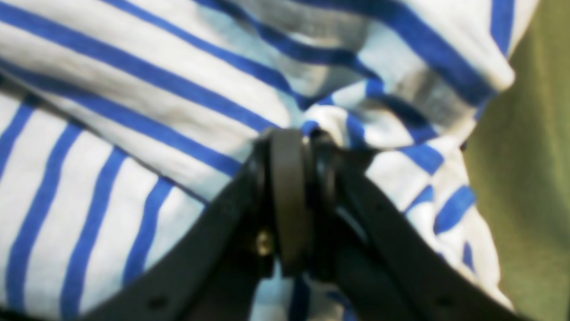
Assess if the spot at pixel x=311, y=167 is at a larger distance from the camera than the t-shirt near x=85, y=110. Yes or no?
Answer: No
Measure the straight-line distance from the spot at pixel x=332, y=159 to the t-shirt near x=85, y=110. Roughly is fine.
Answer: Around 9 cm, point to point.
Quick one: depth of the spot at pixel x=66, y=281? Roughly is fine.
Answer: It's 12 cm away.
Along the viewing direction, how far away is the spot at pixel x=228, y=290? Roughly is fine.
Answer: The spot at pixel x=228, y=290 sits about 7 cm away.
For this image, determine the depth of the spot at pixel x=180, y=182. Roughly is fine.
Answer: That's 13 cm.
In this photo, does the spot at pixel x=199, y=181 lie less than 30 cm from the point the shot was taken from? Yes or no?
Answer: Yes
